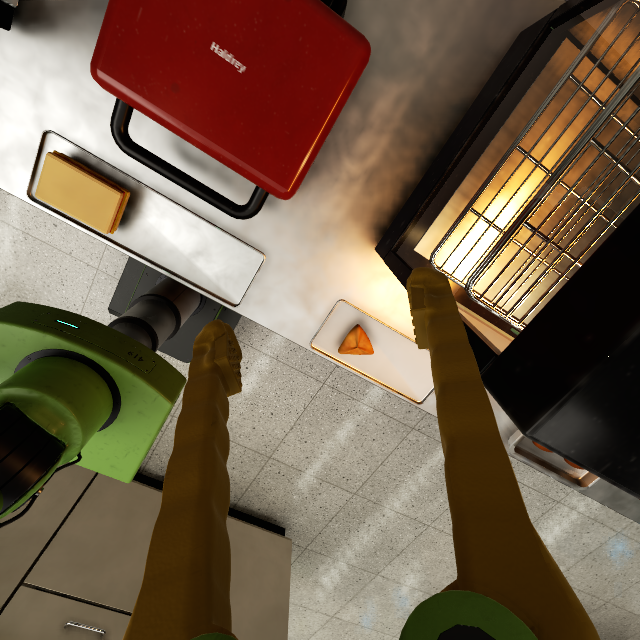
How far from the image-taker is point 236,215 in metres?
0.528

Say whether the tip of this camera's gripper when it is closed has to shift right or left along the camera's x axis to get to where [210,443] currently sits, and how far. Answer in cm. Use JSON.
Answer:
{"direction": "left", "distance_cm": 3.1}

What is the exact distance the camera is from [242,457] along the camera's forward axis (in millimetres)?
2025

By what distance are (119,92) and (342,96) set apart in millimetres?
286

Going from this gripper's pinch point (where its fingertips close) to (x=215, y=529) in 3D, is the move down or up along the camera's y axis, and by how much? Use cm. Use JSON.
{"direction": "down", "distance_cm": 4.6}

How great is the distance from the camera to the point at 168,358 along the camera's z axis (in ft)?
5.739

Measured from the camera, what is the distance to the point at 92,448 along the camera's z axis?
75.1cm

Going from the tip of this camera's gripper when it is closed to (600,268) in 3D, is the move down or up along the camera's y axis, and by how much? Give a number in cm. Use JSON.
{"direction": "up", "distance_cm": 2.8}

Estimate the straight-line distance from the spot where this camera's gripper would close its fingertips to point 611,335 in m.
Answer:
0.147

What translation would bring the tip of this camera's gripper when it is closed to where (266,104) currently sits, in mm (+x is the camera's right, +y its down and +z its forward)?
(-70, -278, 276)

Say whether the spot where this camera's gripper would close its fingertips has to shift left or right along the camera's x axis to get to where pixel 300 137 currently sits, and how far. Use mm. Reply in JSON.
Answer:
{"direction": "left", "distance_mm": 27}

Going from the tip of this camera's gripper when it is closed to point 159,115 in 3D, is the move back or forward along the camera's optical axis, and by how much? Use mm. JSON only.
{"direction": "forward", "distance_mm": 280}

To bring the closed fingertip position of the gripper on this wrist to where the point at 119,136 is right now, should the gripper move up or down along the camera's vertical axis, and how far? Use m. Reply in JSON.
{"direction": "up", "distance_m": 0.253}

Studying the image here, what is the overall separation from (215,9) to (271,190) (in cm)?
20.9

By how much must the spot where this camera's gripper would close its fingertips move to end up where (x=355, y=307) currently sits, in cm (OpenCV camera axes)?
(7.0, -2.3, 51.2)

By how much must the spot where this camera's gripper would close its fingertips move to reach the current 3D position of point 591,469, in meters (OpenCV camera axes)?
(0.158, 0.089, 0.029)

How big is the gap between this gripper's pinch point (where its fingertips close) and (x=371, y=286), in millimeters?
520

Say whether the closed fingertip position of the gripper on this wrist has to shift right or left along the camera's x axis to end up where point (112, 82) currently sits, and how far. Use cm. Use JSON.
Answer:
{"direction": "left", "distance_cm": 26.2}

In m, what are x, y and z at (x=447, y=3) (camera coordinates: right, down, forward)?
(0.187, -0.464, 0.508)

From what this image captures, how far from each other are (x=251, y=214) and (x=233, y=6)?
0.241 m
